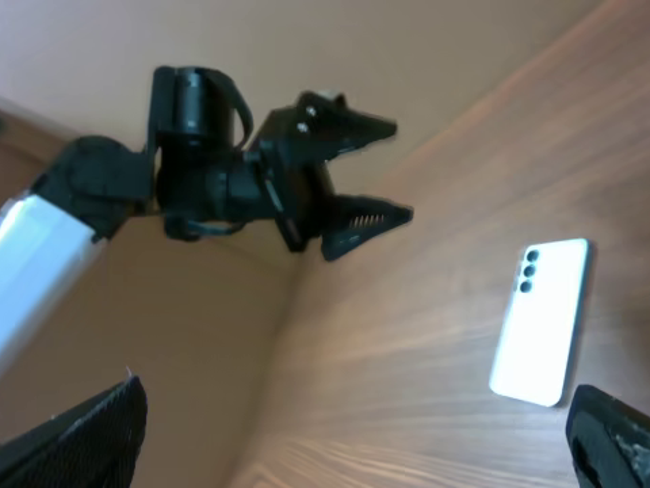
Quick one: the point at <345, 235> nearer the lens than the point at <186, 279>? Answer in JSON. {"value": true}
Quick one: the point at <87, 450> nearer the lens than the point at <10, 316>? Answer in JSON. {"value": true}
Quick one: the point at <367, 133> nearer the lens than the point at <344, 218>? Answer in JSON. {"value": true}
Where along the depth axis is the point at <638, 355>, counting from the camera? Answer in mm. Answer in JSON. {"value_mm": 294}
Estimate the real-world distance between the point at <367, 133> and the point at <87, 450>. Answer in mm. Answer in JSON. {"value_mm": 249}
